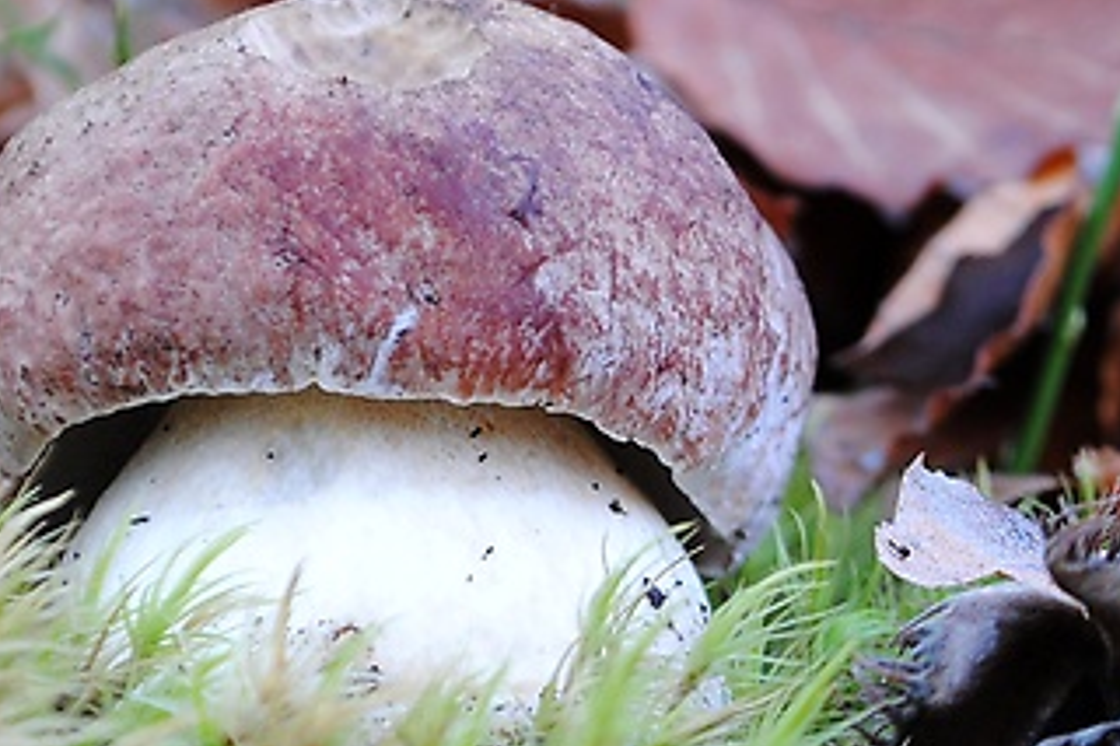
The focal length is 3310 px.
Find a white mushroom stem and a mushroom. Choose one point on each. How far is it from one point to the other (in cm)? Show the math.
White mushroom stem: at (397, 527), depth ≈ 20.2 cm
Mushroom: at (383, 327), depth ≈ 19.5 cm
Offset across the image ≈ 1.2 cm
Depth offset = 20.2 − 19.5 = 0.7 cm
Distance = √(offset across the image² + depth offset²) = √(1.2² + 0.7²) = 1.4 cm
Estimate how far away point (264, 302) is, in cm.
19.4
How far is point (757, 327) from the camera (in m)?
0.211
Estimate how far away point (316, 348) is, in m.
0.195
